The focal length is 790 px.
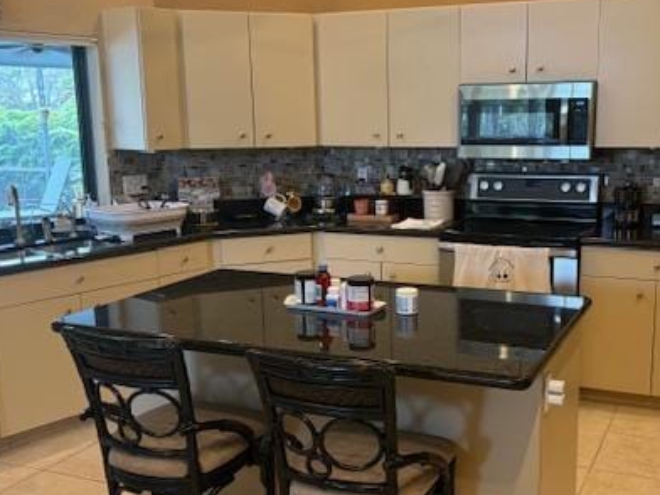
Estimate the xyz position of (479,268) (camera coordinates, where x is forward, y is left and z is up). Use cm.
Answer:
(426, -81, -11)

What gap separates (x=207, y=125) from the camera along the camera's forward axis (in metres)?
4.89

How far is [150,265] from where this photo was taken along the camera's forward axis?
4.49 m

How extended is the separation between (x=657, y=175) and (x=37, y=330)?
344 centimetres

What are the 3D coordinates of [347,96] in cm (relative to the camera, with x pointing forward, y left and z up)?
(493, -11, 93)

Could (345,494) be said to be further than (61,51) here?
No

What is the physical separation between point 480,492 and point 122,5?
3.79 metres

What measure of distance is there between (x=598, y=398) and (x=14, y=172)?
3669 millimetres

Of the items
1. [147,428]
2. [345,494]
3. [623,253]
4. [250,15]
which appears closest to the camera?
[345,494]

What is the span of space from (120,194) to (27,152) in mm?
580

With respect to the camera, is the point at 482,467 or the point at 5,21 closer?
the point at 482,467

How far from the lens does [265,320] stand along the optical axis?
104 inches

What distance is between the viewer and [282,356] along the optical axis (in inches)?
81.2

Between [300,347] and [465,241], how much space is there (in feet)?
7.20

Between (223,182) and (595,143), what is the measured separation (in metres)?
2.41

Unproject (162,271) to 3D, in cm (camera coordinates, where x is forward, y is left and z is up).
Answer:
(456, 94, -14)

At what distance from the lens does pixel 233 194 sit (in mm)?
5349

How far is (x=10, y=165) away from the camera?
16.1 ft

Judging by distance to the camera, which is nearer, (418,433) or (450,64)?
(418,433)

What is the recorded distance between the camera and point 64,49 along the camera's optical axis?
4.94 meters

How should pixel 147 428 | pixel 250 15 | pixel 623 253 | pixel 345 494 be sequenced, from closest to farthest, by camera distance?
1. pixel 345 494
2. pixel 147 428
3. pixel 623 253
4. pixel 250 15

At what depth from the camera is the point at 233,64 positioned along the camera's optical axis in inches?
192

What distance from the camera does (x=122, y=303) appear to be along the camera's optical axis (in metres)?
3.01
